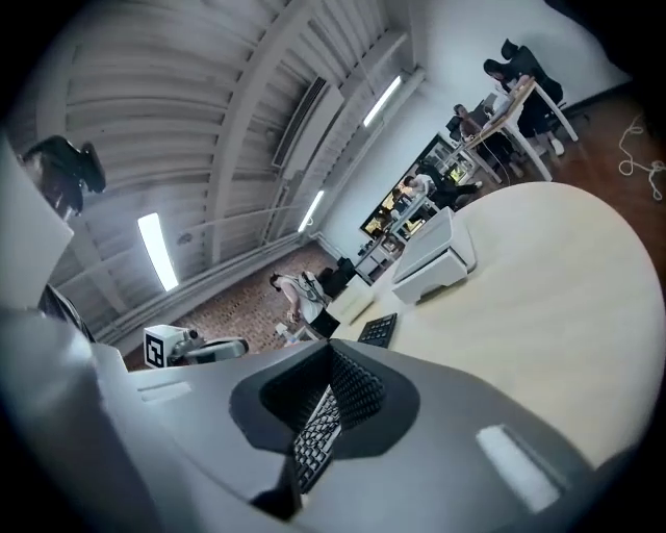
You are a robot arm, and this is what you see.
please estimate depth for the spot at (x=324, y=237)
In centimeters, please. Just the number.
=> 505.6
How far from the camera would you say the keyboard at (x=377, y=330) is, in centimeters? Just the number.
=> 39.1
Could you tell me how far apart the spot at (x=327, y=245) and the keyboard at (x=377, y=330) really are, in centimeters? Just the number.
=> 464.8
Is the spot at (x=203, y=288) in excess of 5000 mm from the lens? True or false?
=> False
